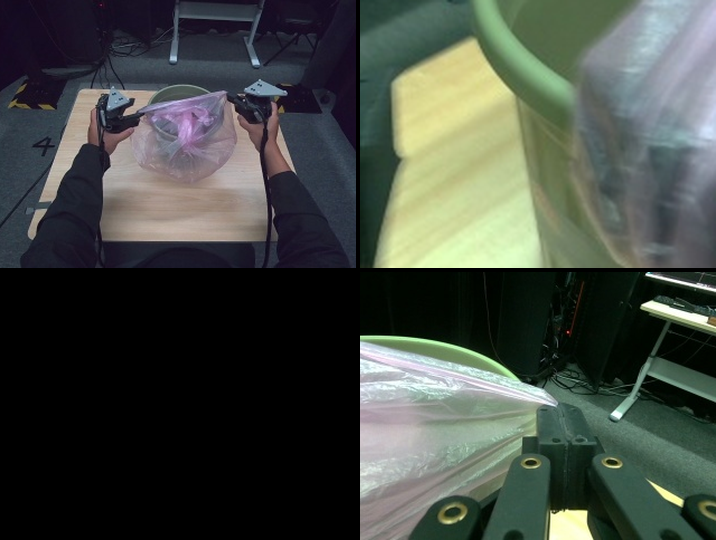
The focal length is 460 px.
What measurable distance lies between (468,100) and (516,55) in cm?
29.4

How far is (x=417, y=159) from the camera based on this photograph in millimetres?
368

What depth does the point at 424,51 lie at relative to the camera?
1599 millimetres

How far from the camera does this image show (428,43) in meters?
1.642

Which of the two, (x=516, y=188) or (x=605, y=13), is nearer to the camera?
(x=605, y=13)

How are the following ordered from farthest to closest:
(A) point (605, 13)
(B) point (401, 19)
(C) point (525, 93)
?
(B) point (401, 19) → (A) point (605, 13) → (C) point (525, 93)

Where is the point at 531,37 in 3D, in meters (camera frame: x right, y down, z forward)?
(-0.004, -0.048, 0.226)

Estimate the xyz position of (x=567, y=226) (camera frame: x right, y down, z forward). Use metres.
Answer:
(0.011, 0.037, 0.191)

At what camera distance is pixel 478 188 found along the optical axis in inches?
13.69

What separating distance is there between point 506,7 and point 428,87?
0.261 meters

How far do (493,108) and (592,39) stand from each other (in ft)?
0.530

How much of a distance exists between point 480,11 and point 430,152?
23.8cm

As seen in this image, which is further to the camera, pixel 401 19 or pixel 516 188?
pixel 401 19

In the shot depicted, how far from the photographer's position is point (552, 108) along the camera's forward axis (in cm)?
12.3

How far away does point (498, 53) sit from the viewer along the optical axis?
0.138 meters

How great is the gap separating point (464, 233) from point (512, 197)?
0.046 meters

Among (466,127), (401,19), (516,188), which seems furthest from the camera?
(401,19)

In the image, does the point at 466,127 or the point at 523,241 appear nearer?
the point at 523,241

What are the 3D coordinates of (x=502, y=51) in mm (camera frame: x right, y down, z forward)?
(-11, -25, 137)

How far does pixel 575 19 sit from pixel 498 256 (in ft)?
0.523

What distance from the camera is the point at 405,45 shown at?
162.8cm

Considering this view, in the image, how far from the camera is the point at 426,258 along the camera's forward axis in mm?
306

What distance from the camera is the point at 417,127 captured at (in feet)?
1.296
